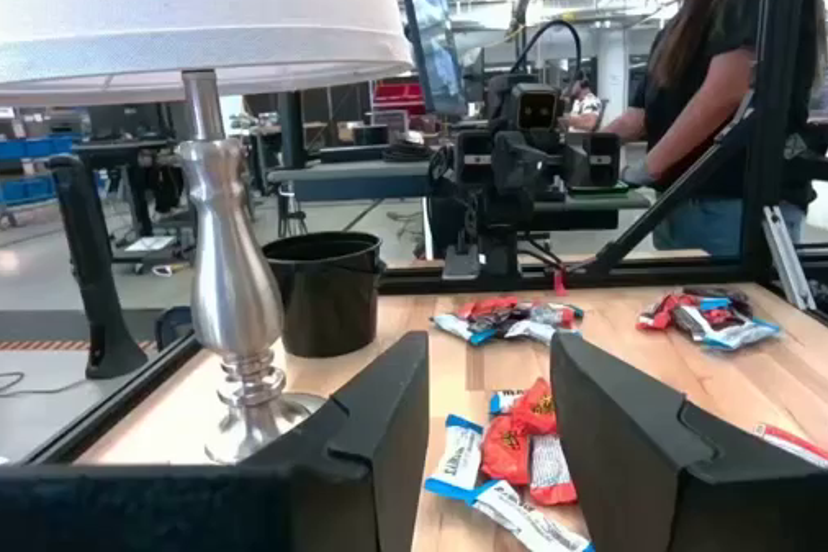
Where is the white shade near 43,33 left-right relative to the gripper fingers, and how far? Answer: Left by 0.162 m
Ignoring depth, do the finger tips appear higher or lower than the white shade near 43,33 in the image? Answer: Lower
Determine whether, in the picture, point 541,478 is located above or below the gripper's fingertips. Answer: Below
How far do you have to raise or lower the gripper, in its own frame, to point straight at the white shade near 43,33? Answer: Up by 0.069 m
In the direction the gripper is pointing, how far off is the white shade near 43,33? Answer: 0.119 m
